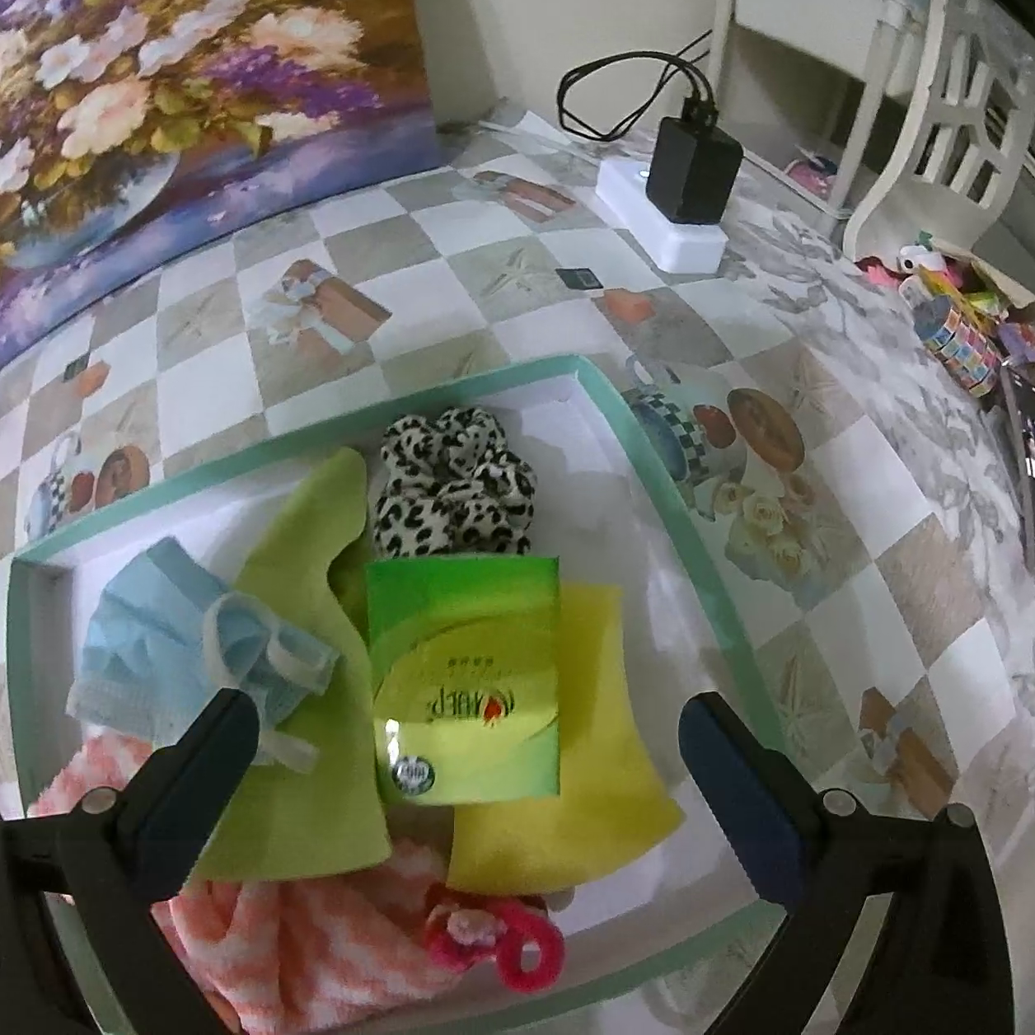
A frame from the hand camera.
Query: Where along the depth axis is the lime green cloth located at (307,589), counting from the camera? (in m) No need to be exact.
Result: Maybe 0.16 m.
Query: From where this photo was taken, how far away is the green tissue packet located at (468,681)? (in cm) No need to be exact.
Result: Somewhere near 12 cm.
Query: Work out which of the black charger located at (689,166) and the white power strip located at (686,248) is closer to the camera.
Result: The black charger, by the look of it.
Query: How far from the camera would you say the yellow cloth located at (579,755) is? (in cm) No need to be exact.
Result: Approximately 14 cm.
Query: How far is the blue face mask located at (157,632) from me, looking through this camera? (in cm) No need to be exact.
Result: The blue face mask located at (157,632) sits about 13 cm away.
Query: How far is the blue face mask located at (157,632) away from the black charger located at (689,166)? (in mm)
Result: About 342 mm, straight-line.
